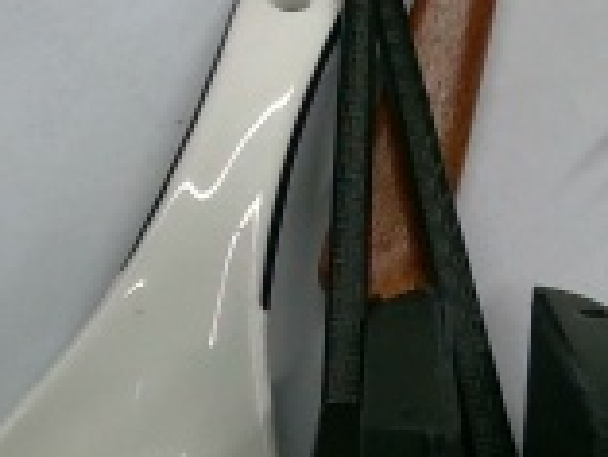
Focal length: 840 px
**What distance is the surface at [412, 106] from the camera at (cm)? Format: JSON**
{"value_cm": 11.1}

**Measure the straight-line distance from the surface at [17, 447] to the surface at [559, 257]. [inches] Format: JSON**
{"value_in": 3.1}

